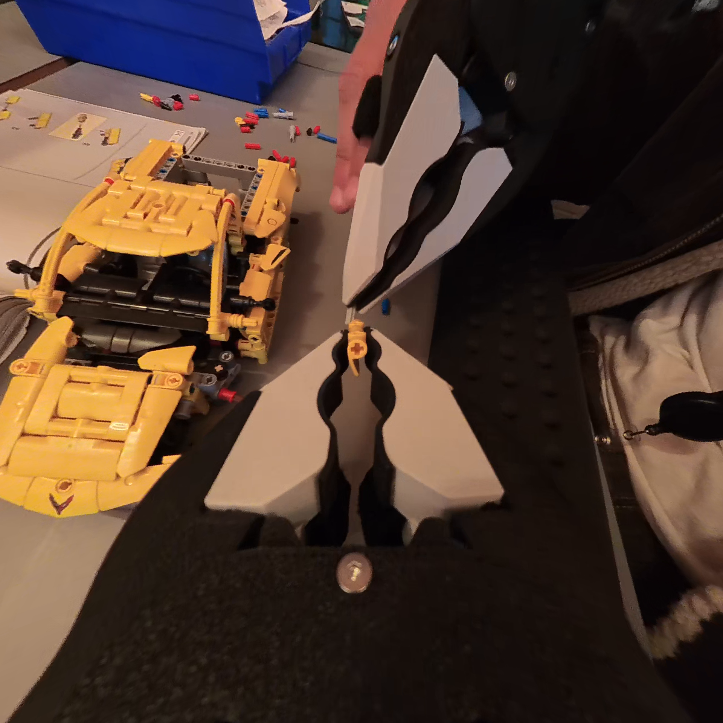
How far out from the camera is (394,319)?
23.6 cm

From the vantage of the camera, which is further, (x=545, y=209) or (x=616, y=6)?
(x=545, y=209)

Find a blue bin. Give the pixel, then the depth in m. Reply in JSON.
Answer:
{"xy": [176, 39], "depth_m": 0.339}

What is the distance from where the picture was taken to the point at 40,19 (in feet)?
1.124

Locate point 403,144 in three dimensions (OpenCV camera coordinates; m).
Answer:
(0.017, -0.088, 0.123)

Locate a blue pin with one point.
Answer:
(385, 305)

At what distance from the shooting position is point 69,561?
13.4 cm

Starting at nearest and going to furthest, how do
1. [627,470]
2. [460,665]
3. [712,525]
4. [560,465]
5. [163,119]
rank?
1. [460,665]
2. [560,465]
3. [712,525]
4. [627,470]
5. [163,119]

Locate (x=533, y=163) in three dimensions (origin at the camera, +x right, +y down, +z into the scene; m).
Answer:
(0.086, -0.099, 0.152)

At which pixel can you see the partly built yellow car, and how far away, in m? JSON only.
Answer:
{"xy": [144, 313], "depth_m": 0.155}

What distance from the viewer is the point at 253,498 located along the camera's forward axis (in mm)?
64

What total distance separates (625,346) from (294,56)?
0.539 m

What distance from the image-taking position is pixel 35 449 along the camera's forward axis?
0.404 feet

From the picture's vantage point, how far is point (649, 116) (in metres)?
0.222

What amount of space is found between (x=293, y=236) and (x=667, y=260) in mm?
301

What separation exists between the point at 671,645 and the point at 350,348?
21.1cm

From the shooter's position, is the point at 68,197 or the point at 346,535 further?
the point at 68,197

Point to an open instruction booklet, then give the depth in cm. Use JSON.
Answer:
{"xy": [78, 129], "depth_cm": 29.7}

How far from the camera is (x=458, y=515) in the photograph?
0.062 meters

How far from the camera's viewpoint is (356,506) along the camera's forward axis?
6.44 inches

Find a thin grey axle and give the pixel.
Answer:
[351, 315]

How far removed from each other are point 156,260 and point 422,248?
0.551 ft
